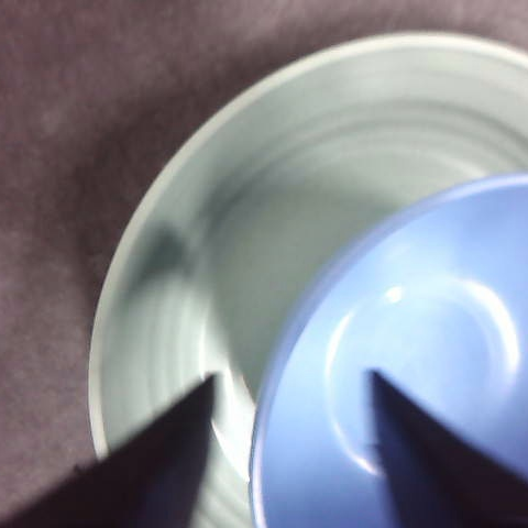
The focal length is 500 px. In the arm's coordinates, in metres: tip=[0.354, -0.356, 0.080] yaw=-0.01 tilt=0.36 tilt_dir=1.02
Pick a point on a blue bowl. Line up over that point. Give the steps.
Blue bowl: at (491, 297)
Where the gripper would land: (272, 345)
Offset right in the image ≈ 0.074 m
Offset up in the image ≈ 0.016 m
Image right, in the arm's axes = (cos(yaw), sin(yaw)) = (cos(-0.01), sin(-0.01)) = (1.000, -0.010)
Image up, in the arm's axes = (-sin(yaw), cos(yaw)) = (0.010, 1.000)
Move = offset right · image right + offset up · image up = 0.074 · (1.000, -0.010) + 0.016 · (0.010, 1.000) = (0.074, 0.015) m
New position = tip + move = (0.354, -0.356) + (0.074, 0.015) = (0.428, -0.341) m
Length of the move = √(0.074² + 0.015²) = 0.076 m
Lined up to begin with (within 0.02 m)? 0.076 ≥ 0.02, so no
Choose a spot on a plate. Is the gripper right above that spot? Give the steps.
Plate: at (373, 123)
Where the gripper would land: (272, 345)
Offset right in the image ≈ 0.033 m
Offset up in the image ≈ 0.073 m
Image right, in the arm's axes = (cos(yaw), sin(yaw)) = (cos(-0.01), sin(-0.01)) = (1.000, -0.010)
Image up, in the arm's axes = (-sin(yaw), cos(yaw)) = (0.010, 1.000)
Move = offset right · image right + offset up · image up = 0.033 · (1.000, -0.010) + 0.073 · (0.010, 1.000) = (0.034, 0.073) m
New position = tip + move = (0.354, -0.356) + (0.034, 0.073) = (0.388, -0.283) m
Length of the move = √(0.034² + 0.073²) = 0.081 m
Lined up (within 0.02 m)? 0.081 ≥ 0.02, so no
